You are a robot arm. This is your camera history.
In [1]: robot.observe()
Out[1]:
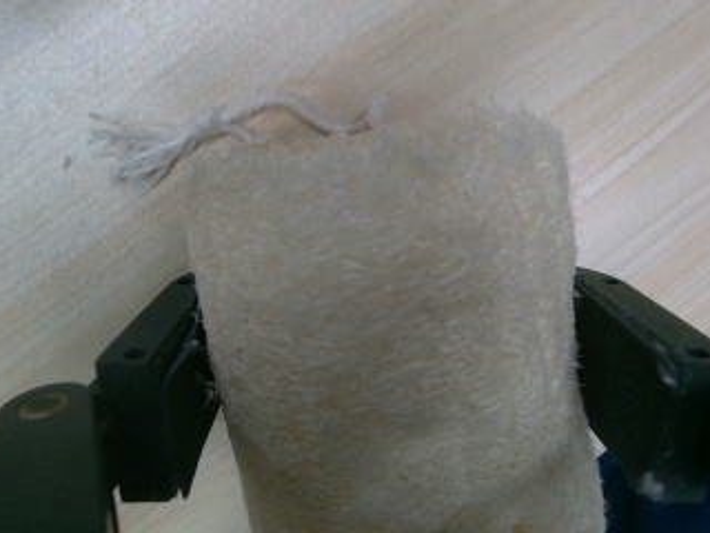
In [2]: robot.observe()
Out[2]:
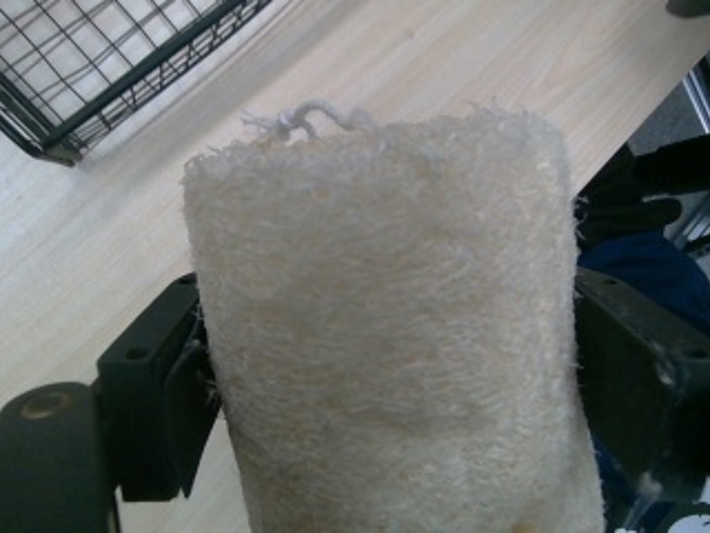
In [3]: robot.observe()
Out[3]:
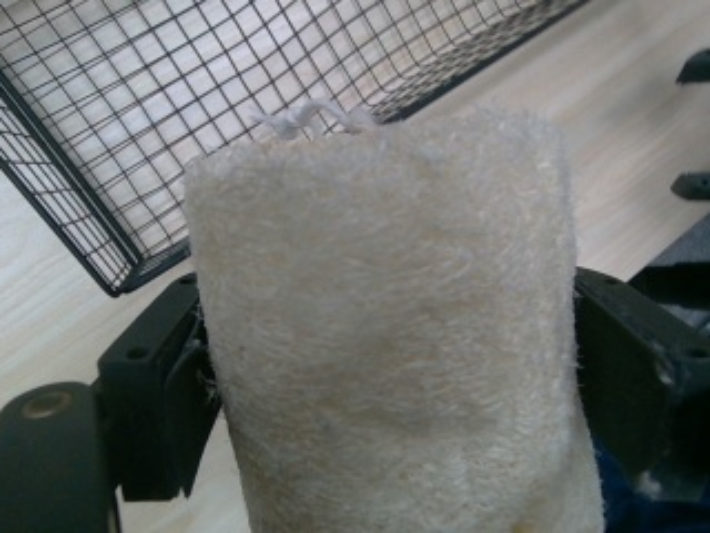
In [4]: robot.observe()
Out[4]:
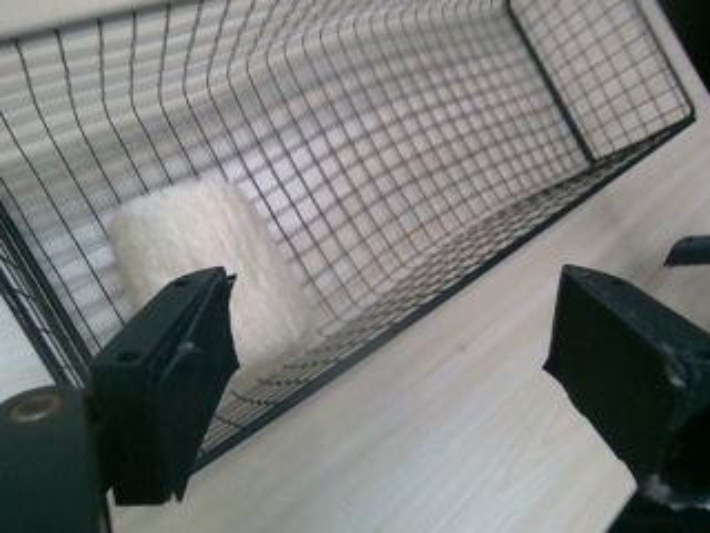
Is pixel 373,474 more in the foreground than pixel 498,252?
No
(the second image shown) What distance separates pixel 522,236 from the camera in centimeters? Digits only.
6.7
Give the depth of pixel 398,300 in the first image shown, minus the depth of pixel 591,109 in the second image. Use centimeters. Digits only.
-25.2
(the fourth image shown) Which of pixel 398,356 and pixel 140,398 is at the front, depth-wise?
pixel 140,398
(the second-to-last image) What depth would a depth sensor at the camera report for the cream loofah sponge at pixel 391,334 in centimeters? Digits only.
6.6
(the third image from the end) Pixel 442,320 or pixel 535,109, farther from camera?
pixel 535,109
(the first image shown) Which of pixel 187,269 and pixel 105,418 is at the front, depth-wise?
pixel 105,418
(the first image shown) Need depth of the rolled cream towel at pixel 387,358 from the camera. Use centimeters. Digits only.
6.8
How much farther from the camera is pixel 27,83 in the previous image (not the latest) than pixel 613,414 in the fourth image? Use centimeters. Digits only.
14.2
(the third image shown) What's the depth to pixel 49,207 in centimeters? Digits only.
22.7
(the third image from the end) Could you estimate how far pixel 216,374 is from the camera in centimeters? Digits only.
7.8
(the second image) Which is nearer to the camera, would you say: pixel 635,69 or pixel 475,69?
pixel 475,69
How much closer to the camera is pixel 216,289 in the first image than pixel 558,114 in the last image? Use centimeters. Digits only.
29.6
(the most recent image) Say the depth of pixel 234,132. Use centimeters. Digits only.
25.4
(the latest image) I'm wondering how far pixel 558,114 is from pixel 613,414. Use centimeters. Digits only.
33.8
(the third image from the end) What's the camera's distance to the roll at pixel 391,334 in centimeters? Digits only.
6.7
